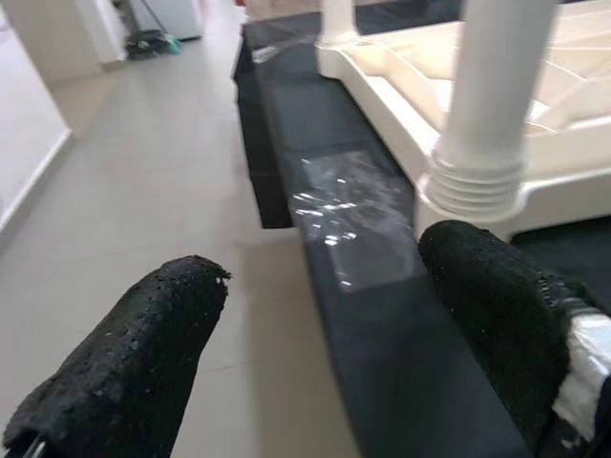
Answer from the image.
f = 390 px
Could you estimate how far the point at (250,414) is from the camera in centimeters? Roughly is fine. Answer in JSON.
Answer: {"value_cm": 88}
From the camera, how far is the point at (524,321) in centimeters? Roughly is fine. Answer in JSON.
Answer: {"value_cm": 6}
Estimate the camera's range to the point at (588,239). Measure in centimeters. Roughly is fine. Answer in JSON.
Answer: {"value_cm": 22}
